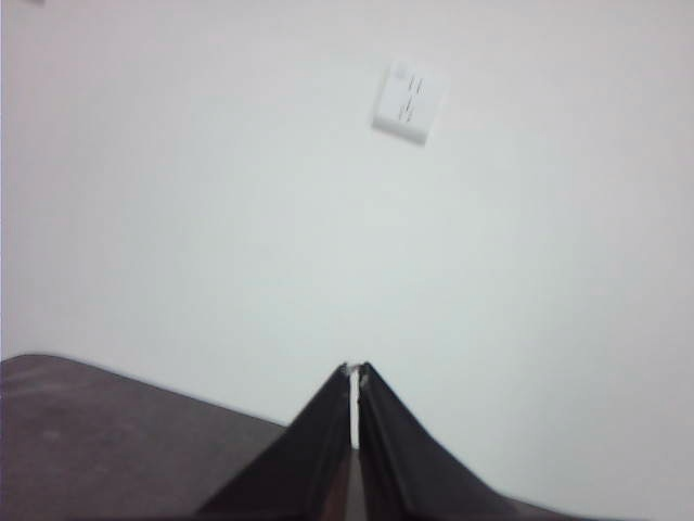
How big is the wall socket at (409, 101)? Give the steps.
True size ≈ 9.5 cm
Opposite edges: (397, 134), (421, 70)
Size in the image = √((421 - 397)² + (134 - 70)²) = 68 px
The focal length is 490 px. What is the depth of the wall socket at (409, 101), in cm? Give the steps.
Distance from the camera = focal length · true size / size in the image = 490 · 9.5 / 68 = 68.5 cm
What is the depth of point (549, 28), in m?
0.723
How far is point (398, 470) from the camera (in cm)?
7.6
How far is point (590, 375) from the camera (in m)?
0.769
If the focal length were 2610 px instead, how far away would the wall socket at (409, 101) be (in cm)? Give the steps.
Distance from the camera = focal length · true size / size in the image = 2610 · 9.5 / 68 = 364.6 cm
